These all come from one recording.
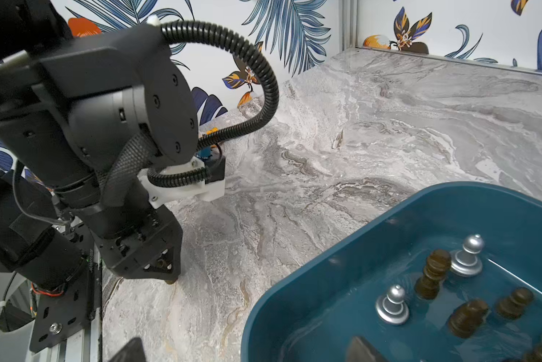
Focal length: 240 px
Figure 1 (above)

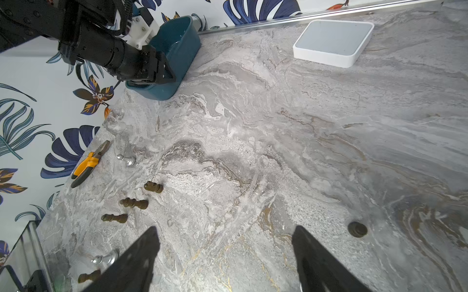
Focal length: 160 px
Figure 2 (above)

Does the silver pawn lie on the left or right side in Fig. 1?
right
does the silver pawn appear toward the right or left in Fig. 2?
left
